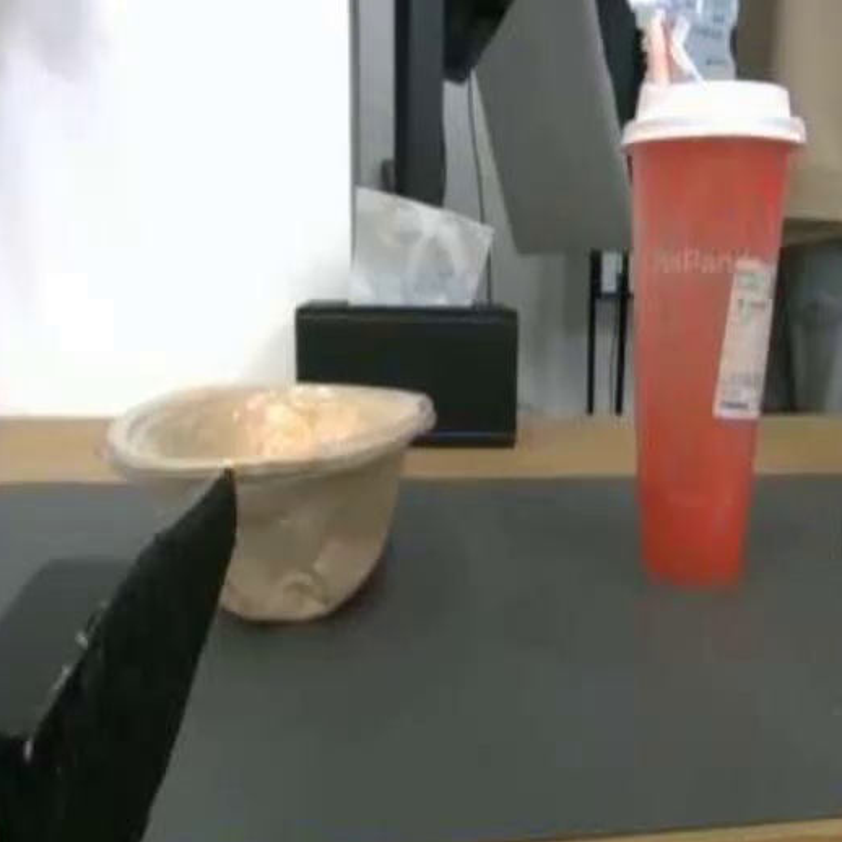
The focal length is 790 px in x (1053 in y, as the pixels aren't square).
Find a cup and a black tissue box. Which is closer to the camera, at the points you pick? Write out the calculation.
Cup: pixel (707, 143), depth ≈ 36.6 cm
Black tissue box: pixel (454, 355), depth ≈ 69.2 cm
Compare the depths: 36.6 < 69.2
Answer: cup
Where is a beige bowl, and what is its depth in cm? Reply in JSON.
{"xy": [312, 452], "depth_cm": 31.7}
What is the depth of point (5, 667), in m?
0.084
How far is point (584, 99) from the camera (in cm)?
169.4
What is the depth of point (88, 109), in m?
0.774
